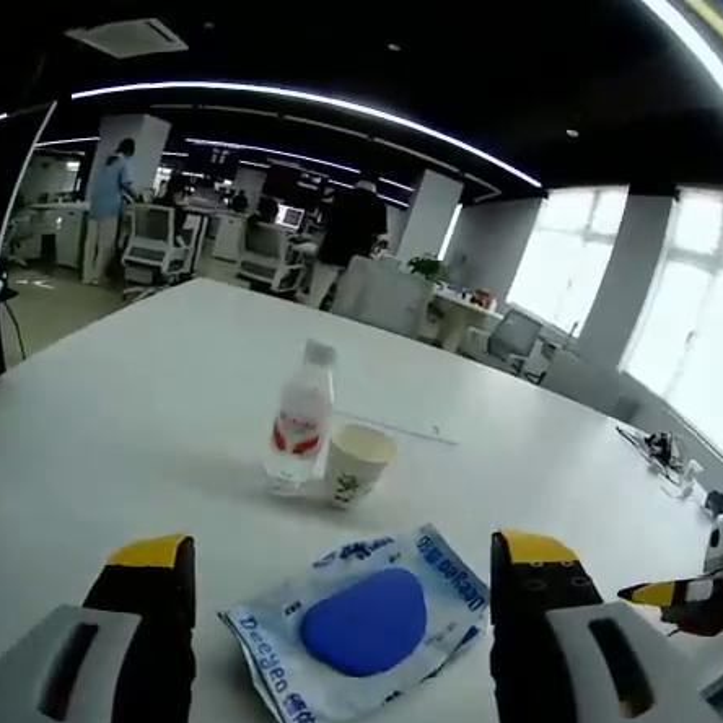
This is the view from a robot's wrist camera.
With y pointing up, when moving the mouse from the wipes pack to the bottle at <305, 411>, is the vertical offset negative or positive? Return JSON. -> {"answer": "positive"}
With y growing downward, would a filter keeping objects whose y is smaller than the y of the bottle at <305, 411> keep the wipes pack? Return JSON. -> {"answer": "no"}
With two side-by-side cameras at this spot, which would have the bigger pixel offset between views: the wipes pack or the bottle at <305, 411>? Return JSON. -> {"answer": "the wipes pack"}
